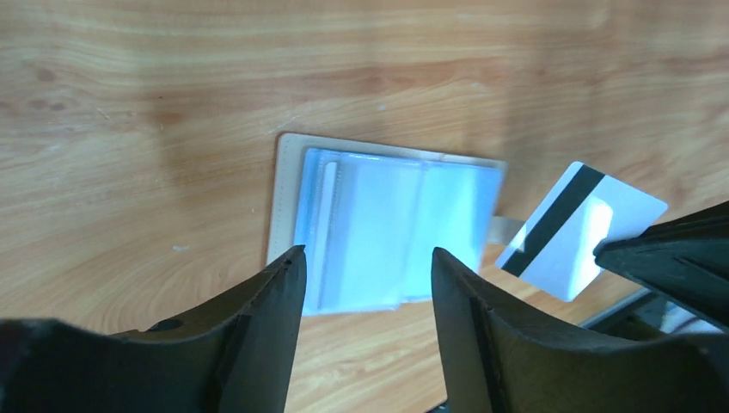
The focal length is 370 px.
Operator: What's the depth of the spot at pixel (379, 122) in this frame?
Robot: It's roughly 21.1 centimeters from the lens.
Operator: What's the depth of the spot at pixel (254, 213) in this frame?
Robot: It's roughly 19.2 centimeters from the lens.
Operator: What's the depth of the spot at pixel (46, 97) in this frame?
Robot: It's roughly 14.0 centimeters from the lens.
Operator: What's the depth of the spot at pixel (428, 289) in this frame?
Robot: It's roughly 25.8 centimeters from the lens.
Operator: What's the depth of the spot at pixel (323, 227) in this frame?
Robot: It's roughly 20.2 centimeters from the lens.
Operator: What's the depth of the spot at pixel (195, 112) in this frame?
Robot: It's roughly 16.5 centimeters from the lens.
